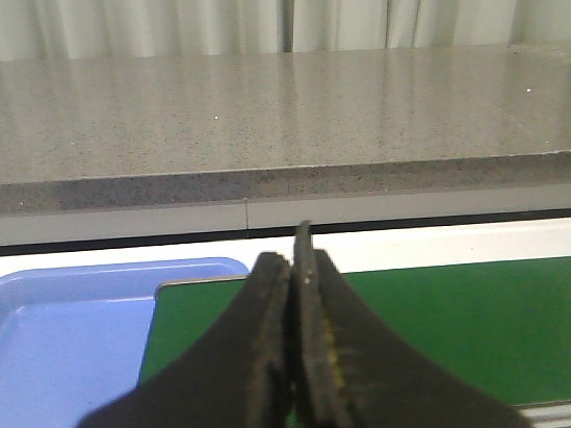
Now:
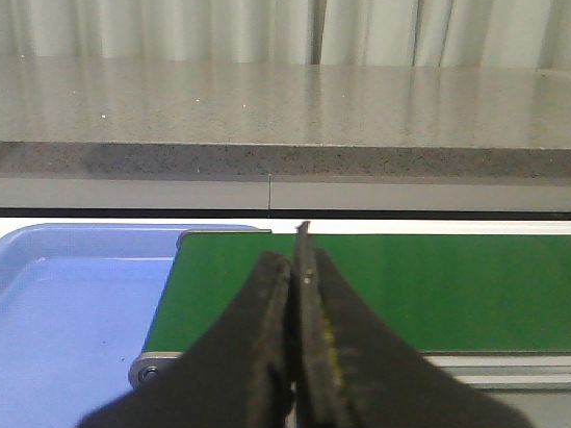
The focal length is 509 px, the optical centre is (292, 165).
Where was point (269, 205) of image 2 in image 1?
[247, 225]
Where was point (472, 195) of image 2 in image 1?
[445, 202]
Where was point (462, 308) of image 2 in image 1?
[431, 361]
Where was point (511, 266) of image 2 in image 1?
[479, 303]
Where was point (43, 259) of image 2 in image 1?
[23, 308]
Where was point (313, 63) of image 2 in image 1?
[285, 50]
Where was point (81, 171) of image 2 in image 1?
[54, 208]
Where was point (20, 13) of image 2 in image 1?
out of view
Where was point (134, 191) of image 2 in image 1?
[110, 222]
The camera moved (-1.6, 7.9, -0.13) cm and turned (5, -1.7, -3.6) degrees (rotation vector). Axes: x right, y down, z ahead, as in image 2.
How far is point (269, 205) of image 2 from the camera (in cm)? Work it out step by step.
Same point in image 1: (247, 225)
Lens distortion: small
Corrected for the turn = (247, 225) rotated by (-5, 1.7, 3.6) degrees = (257, 268)
Shift in y = 268 − 205 = 63 px
Pixels from centre = 268 − 165 = 103 px
Depth = (focal length × move down − pixels from centre × move ahead) ÷ shift = (509 × 7.9 − 103 × (-0.13)) ÷ 63 = (4021.1 − (-13.39)) ÷ 63 = 4034.49 ÷ 63 = 64.0 cm
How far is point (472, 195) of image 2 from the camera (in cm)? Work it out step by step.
Same point in image 1: (445, 202)
Lens distortion: small
Corrected for the turn = (445, 202) rotated by (-5, 1.7, 3.6) degrees = (459, 258)
Shift in y = 258 − 195 = 63 px
Pixels from centre = 258 − 165 = 93 px
Depth = (focal length × move down − pixels from centre × move ahead) ÷ shift = (509 × 7.9 − 93 × (-0.13)) ÷ 63 = (4021.1 − (-12.09)) ÷ 63 = 4033.19 ÷ 63 = 64.0 cm
